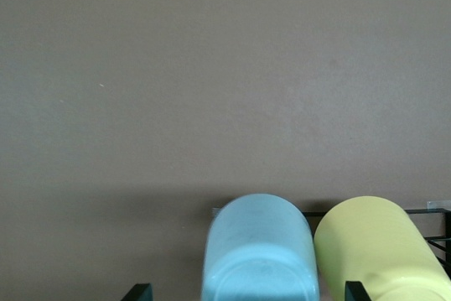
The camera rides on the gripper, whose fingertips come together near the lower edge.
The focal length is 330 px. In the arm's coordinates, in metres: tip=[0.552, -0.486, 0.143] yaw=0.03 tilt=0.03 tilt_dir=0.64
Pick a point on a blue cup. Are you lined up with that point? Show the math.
Blue cup: pixel (260, 275)
Where the gripper would land: (250, 288)
Gap right in the image: about 0.005 m
Gap up in the image: about 0.008 m
Image right, in the arm's axes = (cos(yaw), sin(yaw)) = (cos(0.03), sin(0.03)) = (1.000, 0.030)
Image up, in the arm's axes = (-sin(yaw), cos(yaw)) = (-0.030, 1.000)
Move = gap right * image right + gap up * image up = 0.005 * (1.000, 0.030) + 0.008 * (-0.030, 1.000) = (0.005, 0.008) m
Goal = tip + move = (0.552, -0.486) + (0.005, 0.008) = (0.557, -0.478) m
Length of the move = sqrt(0.005^2 + 0.008^2) = 0.009 m
Lined up (within 0.02 m)? 0.009 < 0.02, so yes
